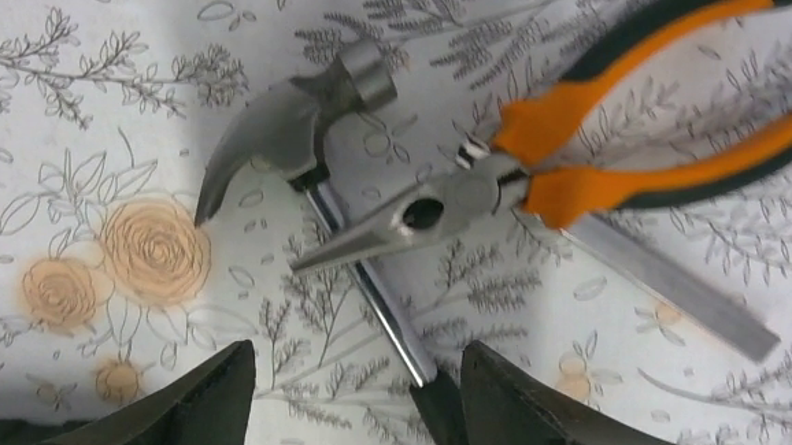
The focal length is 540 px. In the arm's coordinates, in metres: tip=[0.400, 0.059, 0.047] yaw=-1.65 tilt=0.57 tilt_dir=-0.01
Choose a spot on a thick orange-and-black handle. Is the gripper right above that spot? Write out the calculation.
Thick orange-and-black handle: at (540, 125)
Where the gripper would land: (362, 303)
Error right in the picture ≈ 0.050 m
Error up in the picture ≈ 0.060 m
Picture right, in the arm's axes = (cos(yaw), sin(yaw)) = (cos(-1.65), sin(-1.65)) = (-0.079, -0.997)
Picture up, in the arm's axes = (-sin(yaw), cos(yaw)) = (0.997, -0.079)
Move = error right × picture right + error up × picture up = 0.050 × (-0.079, -0.997) + 0.060 × (0.997, -0.079) = (0.056, -0.055) m
Target = tip + move = (0.400, 0.059) + (0.056, -0.055) = (0.456, 0.004) m
Distance to move = √(0.056² + (-0.055)²) = 0.078 m
Lined up (within 0.02 m)? 0.078 ≥ 0.02, so no
